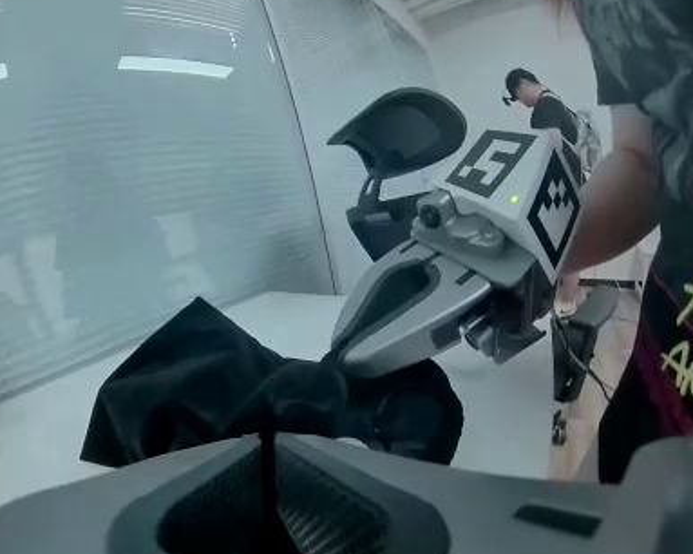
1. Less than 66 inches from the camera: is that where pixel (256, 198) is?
yes
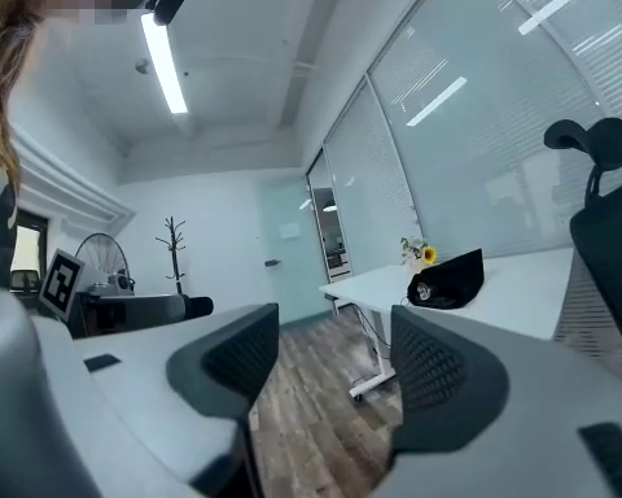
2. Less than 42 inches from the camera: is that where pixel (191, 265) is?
no
